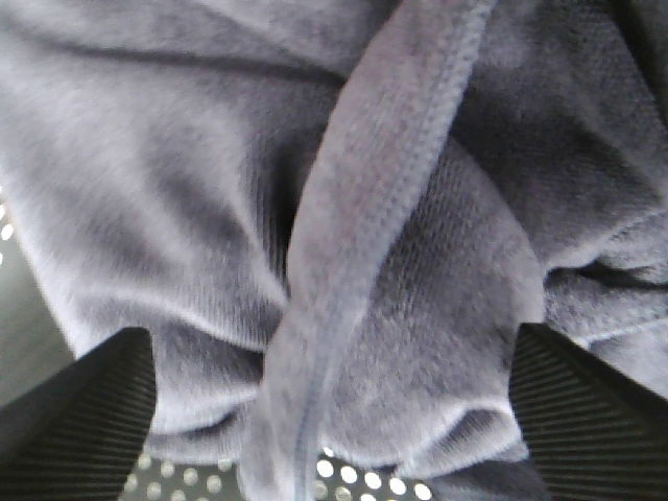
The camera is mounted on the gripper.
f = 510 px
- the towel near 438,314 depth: 0.137 meters.
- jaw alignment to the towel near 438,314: Right by 0.029 meters, then up by 0.003 meters.
